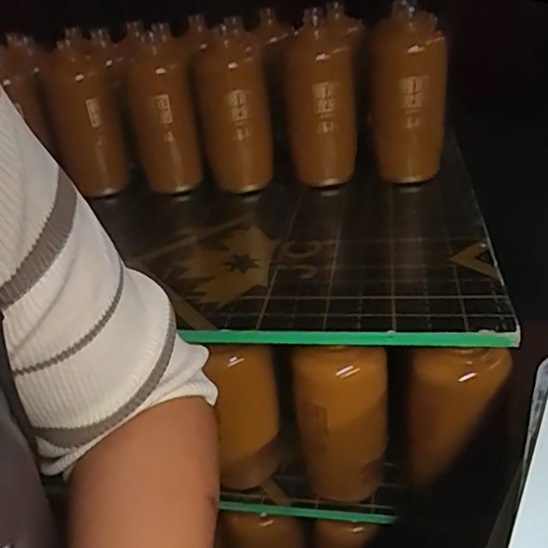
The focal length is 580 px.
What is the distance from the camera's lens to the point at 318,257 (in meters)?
0.550

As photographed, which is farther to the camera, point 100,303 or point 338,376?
point 338,376

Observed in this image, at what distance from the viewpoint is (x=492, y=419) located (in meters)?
0.461

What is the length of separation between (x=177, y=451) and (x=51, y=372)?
7.0 centimetres

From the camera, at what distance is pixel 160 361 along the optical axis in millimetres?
290

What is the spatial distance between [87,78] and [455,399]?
2.098 ft

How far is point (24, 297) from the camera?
219 millimetres

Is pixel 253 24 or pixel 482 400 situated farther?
pixel 253 24

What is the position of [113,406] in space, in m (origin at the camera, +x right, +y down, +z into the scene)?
(-0.076, 0.063, 0.272)

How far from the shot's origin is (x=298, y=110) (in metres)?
0.778

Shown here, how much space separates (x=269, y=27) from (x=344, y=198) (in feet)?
1.203

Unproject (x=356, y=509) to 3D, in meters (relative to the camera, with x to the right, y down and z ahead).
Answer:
(0.077, 0.219, 0.537)

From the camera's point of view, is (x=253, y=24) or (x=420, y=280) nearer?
(x=420, y=280)

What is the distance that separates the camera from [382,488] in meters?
0.547

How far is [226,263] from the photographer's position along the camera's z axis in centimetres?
58.6

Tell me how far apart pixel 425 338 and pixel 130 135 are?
52.4cm

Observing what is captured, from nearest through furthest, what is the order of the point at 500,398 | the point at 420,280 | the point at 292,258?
1. the point at 500,398
2. the point at 420,280
3. the point at 292,258

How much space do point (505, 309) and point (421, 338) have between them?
7.3cm

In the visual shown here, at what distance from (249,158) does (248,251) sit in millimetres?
178

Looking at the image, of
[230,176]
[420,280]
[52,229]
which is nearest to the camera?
[52,229]

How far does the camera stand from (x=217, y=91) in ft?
2.402

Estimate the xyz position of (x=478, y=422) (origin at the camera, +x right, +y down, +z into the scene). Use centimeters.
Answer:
(16.6, 12.1, 46.8)

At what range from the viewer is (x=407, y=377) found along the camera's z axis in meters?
0.482
